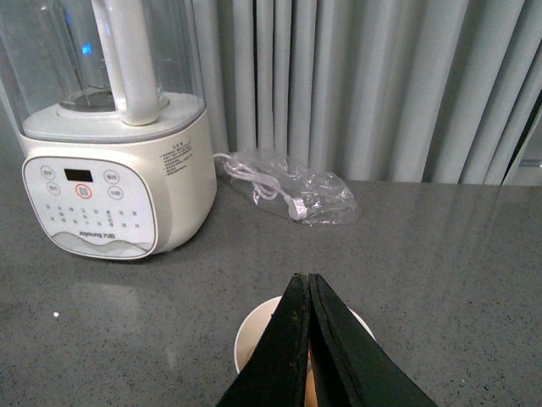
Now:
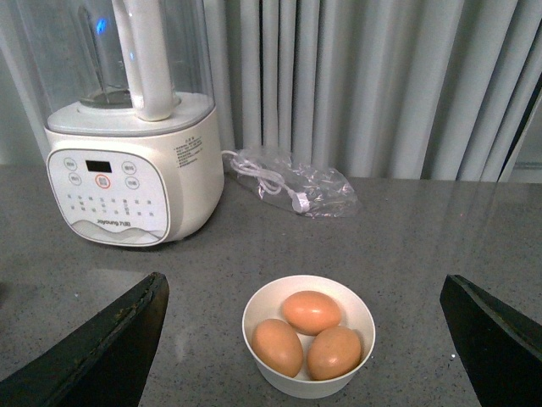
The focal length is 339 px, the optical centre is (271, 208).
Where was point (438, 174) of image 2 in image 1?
[440, 177]
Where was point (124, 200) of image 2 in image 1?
[108, 211]
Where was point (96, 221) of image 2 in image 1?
[77, 233]
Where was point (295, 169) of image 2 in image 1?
[292, 173]
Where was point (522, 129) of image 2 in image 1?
[527, 130]
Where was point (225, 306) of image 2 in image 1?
[217, 325]
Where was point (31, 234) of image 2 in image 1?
[10, 245]
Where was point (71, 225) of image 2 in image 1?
[51, 237]
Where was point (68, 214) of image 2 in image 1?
[47, 225]
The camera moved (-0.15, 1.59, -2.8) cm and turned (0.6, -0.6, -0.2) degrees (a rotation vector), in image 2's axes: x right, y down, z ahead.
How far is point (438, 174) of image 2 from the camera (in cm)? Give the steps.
In image 1: (440, 177)
Lens distortion: small
Without the rotation = (440, 177) rotated by (-0.6, 0.6, 0.2) degrees = (444, 181)
Parallax in y = 181 - 174 = 7 px, too small to triangulate
Depth by eye: about 67.5 cm
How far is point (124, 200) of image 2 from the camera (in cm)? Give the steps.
In image 1: (108, 211)
Lens distortion: small
Without the rotation = (108, 211) rotated by (-0.6, 0.6, 0.2) degrees = (112, 214)
Parallax in y = 214 - 200 = 14 px
Pixels from centre = 214 - 208 = 6 px
Depth = (focal length * move down - pixels from centre * move ahead) / parallax = (339 * 1.59 - 6 * (-2.8)) / 14 = (539.01 - (-16.8)) / 14 = 555.81 / 14 = 39.7 cm
